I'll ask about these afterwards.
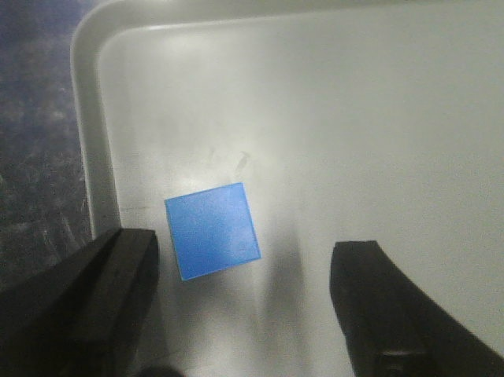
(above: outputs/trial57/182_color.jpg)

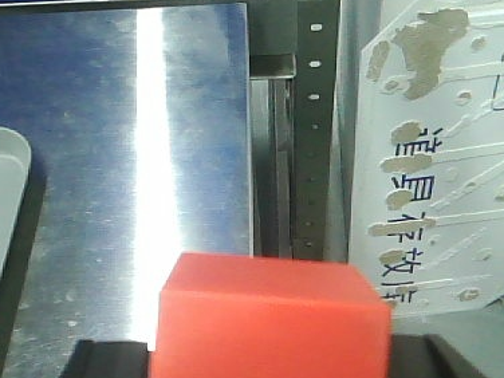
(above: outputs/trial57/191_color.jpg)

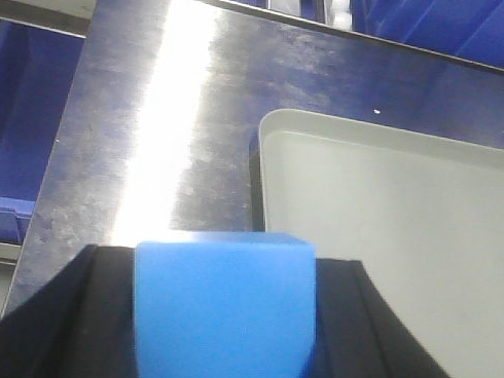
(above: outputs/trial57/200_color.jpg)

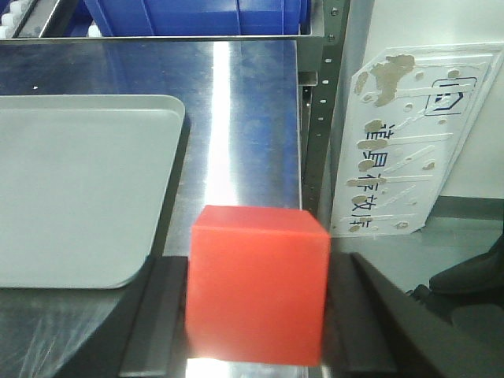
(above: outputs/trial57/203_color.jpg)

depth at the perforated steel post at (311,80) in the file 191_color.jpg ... 0.779 m
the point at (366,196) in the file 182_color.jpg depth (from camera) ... 0.218 m
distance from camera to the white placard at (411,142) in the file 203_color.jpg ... 0.954 m
